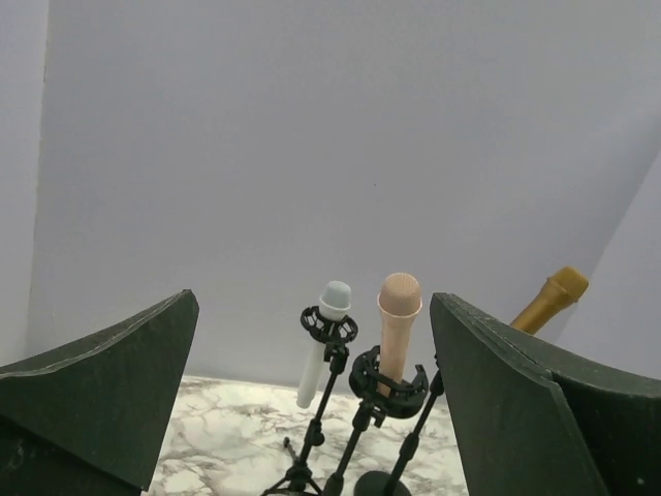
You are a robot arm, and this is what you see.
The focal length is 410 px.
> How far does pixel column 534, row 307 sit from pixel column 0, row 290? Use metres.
Around 0.801 metres.
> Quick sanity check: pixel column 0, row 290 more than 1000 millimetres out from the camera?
Nope.
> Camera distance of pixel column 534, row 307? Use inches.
Around 22.8 inches.
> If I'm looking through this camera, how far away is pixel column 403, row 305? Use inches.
Around 17.2 inches.
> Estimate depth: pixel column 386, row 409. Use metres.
Around 0.500 metres.
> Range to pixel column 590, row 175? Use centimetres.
Around 89.3 centimetres.
